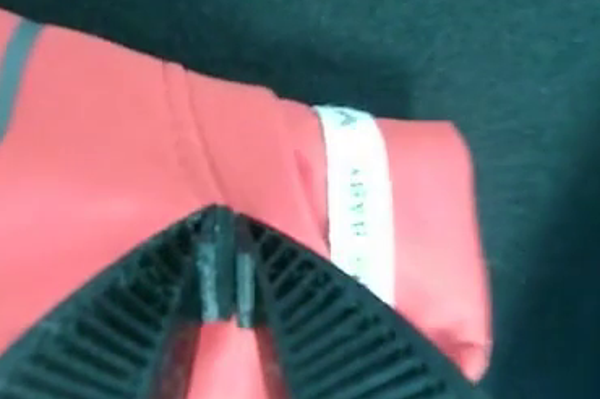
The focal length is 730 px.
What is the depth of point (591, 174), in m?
0.164
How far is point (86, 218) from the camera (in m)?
0.138
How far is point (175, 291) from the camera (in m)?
0.109
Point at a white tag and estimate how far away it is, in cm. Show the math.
Pixel: (360, 226)
Endpoints: (328, 208), (391, 202)
Size in the image = sqrt((391 - 328)^2 + (208 - 202)^2) = 63 px
Real size: about 1.2 cm
Depth = focal length * real size / size in the image = 730 * 1.2 / 63 = 13.9 cm
